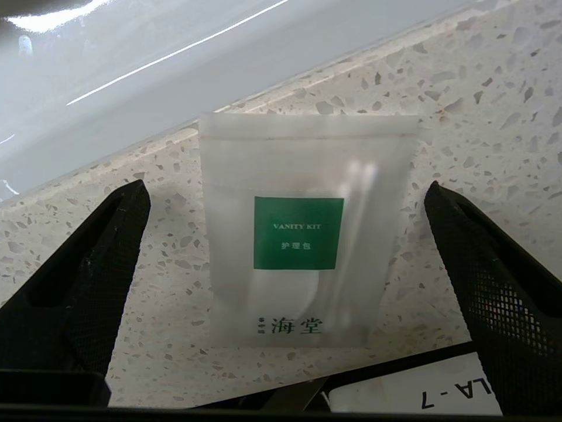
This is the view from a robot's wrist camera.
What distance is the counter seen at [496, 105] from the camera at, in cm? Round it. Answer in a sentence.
The counter seen at [496, 105] appears at a camera distance of 12 centimeters.
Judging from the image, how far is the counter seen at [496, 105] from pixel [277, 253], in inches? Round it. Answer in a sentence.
The counter seen at [496, 105] and pixel [277, 253] are 3 inches apart.
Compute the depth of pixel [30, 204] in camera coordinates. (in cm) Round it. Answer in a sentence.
Relative to the camera, pixel [30, 204] sits at a depth of 13 centimeters.
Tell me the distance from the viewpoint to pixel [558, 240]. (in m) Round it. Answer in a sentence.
Along the camera's viewing axis, pixel [558, 240] is 0.14 meters out.
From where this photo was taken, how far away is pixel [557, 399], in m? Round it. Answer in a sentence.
Pixel [557, 399] lies at roughly 0.07 meters from the camera.
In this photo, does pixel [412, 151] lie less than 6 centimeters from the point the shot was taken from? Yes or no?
No.
